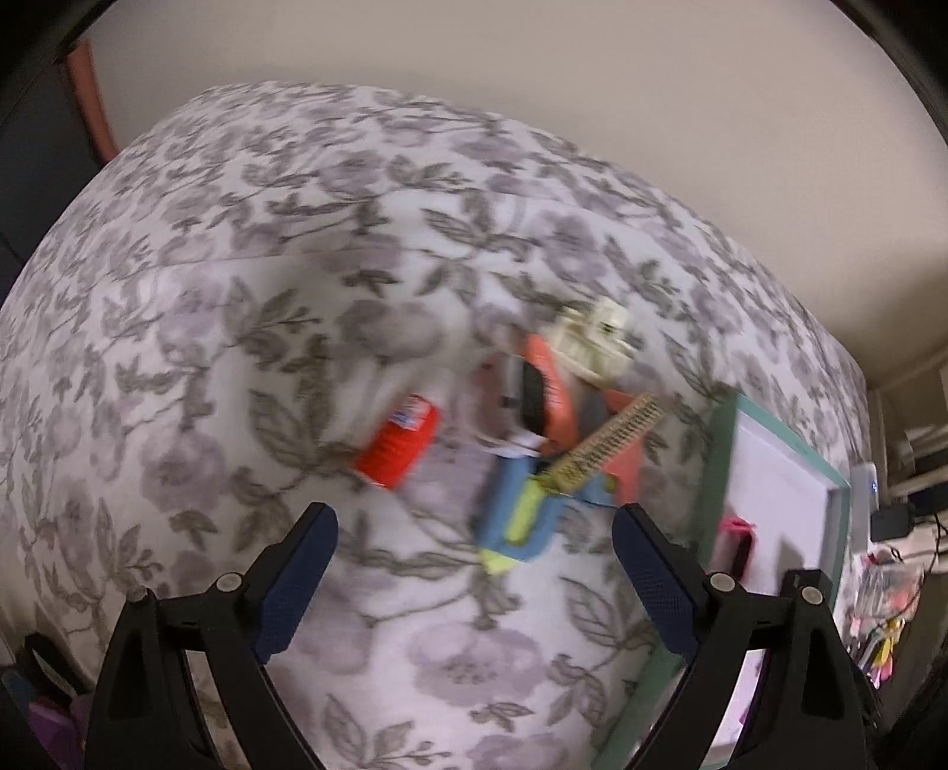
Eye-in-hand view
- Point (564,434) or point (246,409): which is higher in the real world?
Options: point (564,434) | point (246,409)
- point (564,434)
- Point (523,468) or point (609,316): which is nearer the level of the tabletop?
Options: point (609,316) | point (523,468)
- point (523,468)
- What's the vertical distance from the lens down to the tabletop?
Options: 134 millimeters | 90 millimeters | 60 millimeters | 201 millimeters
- 201 millimeters
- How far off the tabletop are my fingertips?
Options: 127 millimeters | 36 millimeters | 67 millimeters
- 67 millimeters
